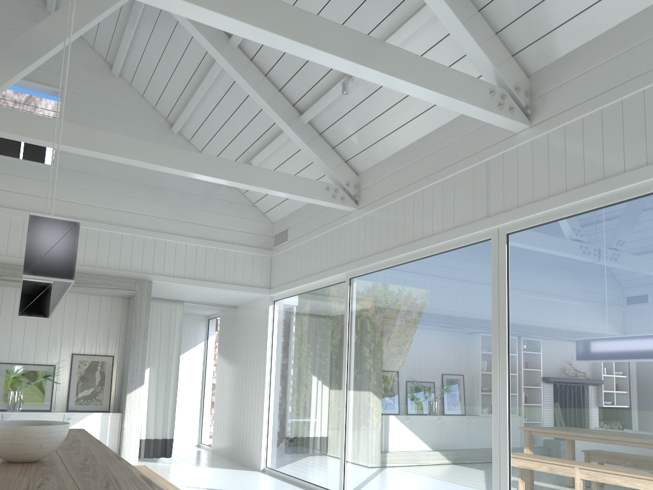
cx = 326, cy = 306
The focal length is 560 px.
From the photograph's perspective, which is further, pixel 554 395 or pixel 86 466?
pixel 554 395

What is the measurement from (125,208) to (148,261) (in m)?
0.71

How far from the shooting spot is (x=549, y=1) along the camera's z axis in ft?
11.9

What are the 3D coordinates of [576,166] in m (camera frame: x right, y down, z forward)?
(1.63, -0.92, 3.67)

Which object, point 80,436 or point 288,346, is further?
point 288,346

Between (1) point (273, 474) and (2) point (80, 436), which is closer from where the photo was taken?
(2) point (80, 436)

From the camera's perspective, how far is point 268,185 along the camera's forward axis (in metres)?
5.55

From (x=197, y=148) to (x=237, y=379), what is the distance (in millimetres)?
3495

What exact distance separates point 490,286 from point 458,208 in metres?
0.77

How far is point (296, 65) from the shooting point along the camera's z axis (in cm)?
535

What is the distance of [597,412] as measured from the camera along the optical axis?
11.1ft

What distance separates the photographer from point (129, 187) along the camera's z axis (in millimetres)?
7152

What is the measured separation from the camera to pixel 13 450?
2647mm

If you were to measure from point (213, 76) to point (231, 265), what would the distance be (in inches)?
100

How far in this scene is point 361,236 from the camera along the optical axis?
5938 millimetres

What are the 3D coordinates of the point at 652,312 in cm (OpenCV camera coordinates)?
(183, 3, 316)

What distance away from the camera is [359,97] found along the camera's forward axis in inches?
205

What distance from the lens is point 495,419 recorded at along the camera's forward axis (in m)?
4.07

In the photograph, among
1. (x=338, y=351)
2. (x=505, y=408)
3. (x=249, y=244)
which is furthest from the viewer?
(x=249, y=244)

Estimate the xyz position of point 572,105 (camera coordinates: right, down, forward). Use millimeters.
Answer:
(1635, -1337, 3738)

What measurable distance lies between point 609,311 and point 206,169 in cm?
363

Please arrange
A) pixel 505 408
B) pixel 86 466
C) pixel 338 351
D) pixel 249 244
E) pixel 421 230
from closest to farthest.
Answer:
pixel 86 466, pixel 505 408, pixel 421 230, pixel 338 351, pixel 249 244

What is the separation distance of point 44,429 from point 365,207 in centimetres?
402
